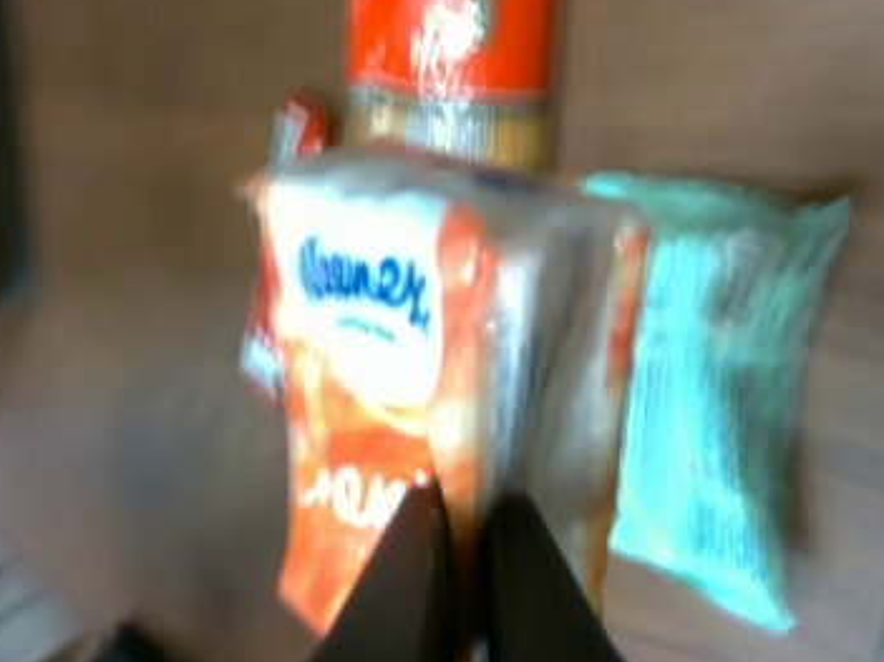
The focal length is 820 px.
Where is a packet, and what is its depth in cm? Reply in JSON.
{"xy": [746, 245], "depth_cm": 23.4}
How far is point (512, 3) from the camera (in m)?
0.266
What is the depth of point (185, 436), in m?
0.488
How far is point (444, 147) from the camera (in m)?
0.279
